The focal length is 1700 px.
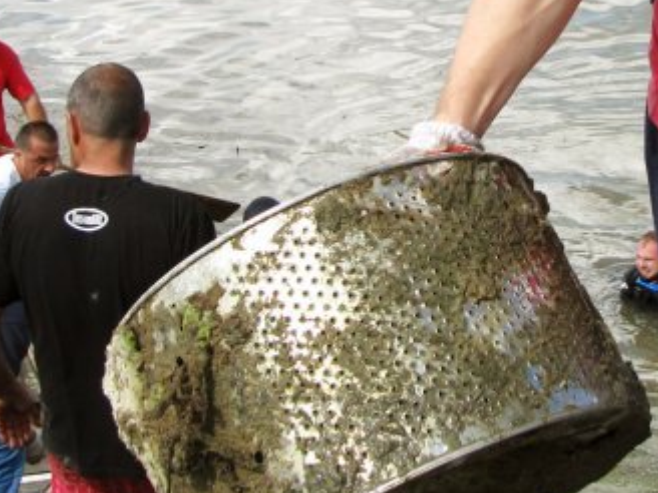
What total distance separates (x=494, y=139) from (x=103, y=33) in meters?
4.08

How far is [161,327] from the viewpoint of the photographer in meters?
2.56

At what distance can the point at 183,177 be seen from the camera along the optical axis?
11125 mm

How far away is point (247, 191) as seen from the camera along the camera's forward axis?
10.8 m

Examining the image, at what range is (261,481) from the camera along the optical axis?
8.01 ft

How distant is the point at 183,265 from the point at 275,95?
10.1 meters

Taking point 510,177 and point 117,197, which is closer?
point 510,177

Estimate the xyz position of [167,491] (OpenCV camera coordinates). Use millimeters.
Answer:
(-239, 367, 2617)

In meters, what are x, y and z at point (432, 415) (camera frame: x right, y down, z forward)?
(0.14, 0.23, 2.35)

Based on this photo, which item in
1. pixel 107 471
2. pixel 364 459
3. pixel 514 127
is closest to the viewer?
pixel 364 459

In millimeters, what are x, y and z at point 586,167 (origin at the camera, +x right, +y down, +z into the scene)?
(1660, -508, 10885)

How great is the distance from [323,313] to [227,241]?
18cm

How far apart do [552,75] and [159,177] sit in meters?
3.21

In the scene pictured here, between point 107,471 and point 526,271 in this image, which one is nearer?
point 526,271

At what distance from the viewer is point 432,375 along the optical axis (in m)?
2.37

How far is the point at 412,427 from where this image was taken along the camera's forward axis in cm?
235

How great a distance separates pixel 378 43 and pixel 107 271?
31.3ft

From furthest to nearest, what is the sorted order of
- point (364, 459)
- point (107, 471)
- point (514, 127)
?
point (514, 127), point (107, 471), point (364, 459)

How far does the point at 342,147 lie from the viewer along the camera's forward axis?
11466 mm

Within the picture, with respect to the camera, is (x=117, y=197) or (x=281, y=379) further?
(x=117, y=197)

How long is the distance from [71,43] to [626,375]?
11.7m

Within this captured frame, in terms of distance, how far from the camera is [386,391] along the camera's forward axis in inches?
93.1

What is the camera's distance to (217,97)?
494 inches
